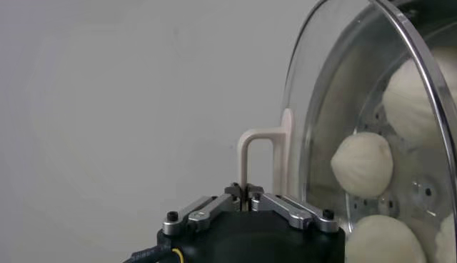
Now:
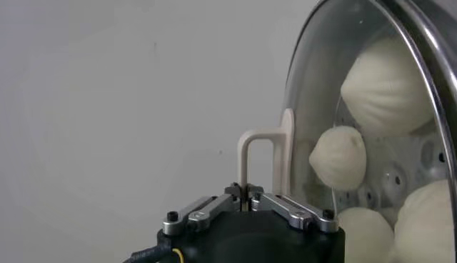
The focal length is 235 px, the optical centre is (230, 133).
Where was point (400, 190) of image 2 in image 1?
[430, 202]
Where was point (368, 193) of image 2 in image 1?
[390, 201]
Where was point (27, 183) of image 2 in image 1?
[30, 159]
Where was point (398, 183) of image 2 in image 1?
[429, 194]
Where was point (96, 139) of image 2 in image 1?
[106, 121]
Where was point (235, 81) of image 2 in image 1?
[253, 76]
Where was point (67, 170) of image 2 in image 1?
[72, 150]
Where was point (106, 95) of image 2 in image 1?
[120, 77]
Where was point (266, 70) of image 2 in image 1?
[286, 69]
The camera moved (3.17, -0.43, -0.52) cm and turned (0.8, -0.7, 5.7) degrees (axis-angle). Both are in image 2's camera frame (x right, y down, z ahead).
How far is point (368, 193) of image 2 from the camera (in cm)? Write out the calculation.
Match in image 1: (390, 201)
Lens distortion: small
Corrected for the turn = (390, 201) rotated by (-0.8, 0.7, -5.7) degrees = (401, 189)
Disparity in x = 401 - 368 = 33 px
Pixels from centre = 401 - 230 = 171 px
Depth = (focal length * move right - pixels from centre * move ahead) / disparity = (235 * 3.17 - 171 * (-0.52)) / 33 = (744.95 - (-88.92)) / 33 = 833.87 / 33 = 25.3 cm
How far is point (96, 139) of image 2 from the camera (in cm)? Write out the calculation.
Match in image 1: (106, 121)
Lens distortion: small
Corrected for the turn = (106, 121) rotated by (-0.8, 0.7, -5.7) degrees = (109, 136)
Disparity in x = 109 - 96 = 13 px
Pixels from centre = 109 - 230 = -121 px
Depth = (focal length * move right - pixels from centre * move ahead) / disparity = (235 * 3.17 - (-121) * (-0.52)) / 13 = (744.95 - 62.92) / 13 = 682.03 / 13 = 52.5 cm
